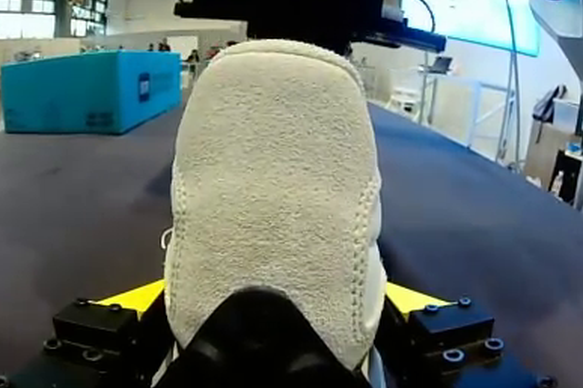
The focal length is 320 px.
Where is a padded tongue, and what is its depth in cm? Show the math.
Location: (276, 173)
Edge pixels: (171, 191), (378, 209)
Span in the image = sqrt((378 - 171)^2 + (209 - 191)^2) = 208 px
Real span: about 5.9 cm
Distance from the camera = focal length * real span / span in the image = 320 * 5.9 / 208 = 9.1 cm
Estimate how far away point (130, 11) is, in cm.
633.7
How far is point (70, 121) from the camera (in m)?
0.471
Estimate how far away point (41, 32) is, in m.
4.920
